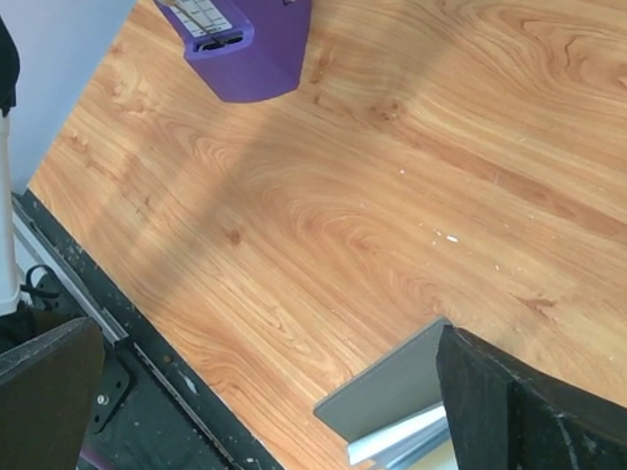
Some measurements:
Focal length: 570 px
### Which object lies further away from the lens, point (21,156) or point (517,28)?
Measured from the camera, the farther of point (21,156) and point (517,28) is point (21,156).

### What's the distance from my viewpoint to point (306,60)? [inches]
Point (306,60) lies at roughly 21.0 inches from the camera.

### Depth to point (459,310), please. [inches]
The photo places point (459,310) at a depth of 15.5 inches.

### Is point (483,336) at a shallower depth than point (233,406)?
Yes

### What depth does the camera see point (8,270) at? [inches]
The camera is separated from point (8,270) by 17.0 inches.

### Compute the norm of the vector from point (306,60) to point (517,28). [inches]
Going straight from point (306,60) to point (517,28) covers 7.3 inches.

